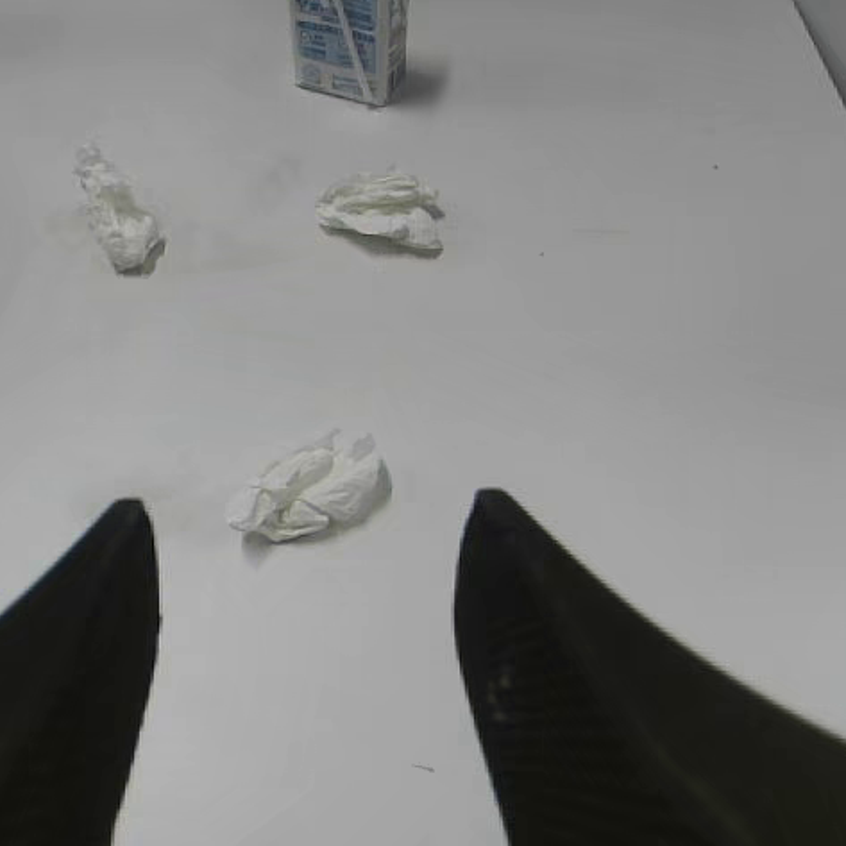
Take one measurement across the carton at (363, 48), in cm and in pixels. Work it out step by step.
Real size ≈ 6.8 cm
Edge pixels: (294, 48), (405, 48)
Size in the image = 405 − 294 = 111 px
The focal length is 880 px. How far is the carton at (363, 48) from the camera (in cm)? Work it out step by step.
Distance from the camera = focal length × real size / size in the image = 880 × 6.8 / 111 = 53.9 cm
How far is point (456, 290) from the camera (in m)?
0.45
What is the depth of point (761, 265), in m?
0.45
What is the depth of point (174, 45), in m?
0.61
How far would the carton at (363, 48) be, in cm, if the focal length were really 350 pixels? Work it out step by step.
Distance from the camera = focal length × real size / size in the image = 350 × 6.8 / 111 = 21.4 cm
